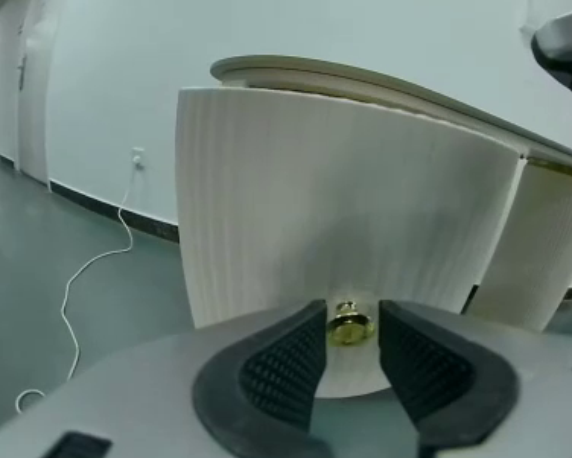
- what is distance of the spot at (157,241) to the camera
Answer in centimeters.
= 127.2
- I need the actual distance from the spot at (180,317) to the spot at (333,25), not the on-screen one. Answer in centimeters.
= 129.5
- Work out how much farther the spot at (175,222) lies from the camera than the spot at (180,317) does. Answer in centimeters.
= 29.5
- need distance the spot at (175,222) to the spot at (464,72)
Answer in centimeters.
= 150.9
